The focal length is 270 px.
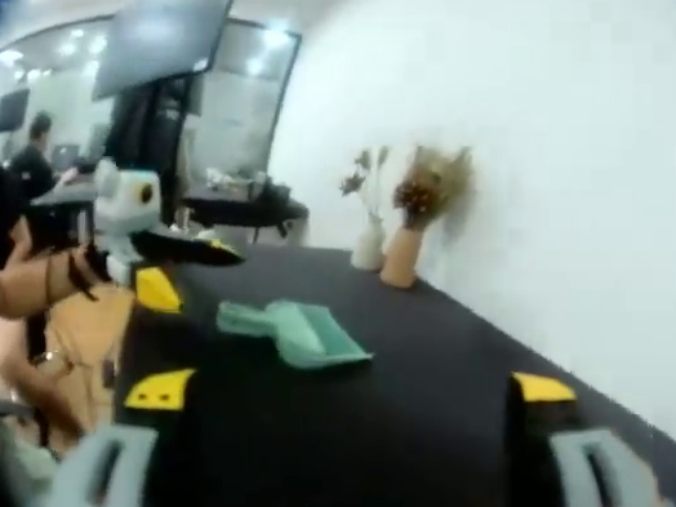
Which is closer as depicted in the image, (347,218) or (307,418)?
(307,418)

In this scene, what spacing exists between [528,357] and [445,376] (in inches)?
8.67

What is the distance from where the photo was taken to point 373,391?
0.297 meters

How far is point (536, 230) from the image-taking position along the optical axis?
1.481ft

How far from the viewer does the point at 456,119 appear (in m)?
0.633

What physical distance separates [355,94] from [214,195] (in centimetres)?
87.6

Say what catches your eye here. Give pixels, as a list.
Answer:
- dark hanging panel [169,23]
- glass partition [234,106]

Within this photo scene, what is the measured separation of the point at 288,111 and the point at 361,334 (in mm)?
2132

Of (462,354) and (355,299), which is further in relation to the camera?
(355,299)

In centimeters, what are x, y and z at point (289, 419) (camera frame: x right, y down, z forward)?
(-5.1, 16.8, 23.4)

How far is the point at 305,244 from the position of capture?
154.3 centimetres

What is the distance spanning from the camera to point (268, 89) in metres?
2.154

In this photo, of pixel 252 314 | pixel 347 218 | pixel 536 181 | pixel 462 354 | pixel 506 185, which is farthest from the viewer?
pixel 347 218

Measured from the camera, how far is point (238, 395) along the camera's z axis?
0.814 ft

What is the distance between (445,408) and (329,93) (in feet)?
5.142

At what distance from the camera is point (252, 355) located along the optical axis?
1.043ft

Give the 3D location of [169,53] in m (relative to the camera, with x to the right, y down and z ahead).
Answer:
(-0.341, -0.389, 0.345)

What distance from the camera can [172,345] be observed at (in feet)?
0.944
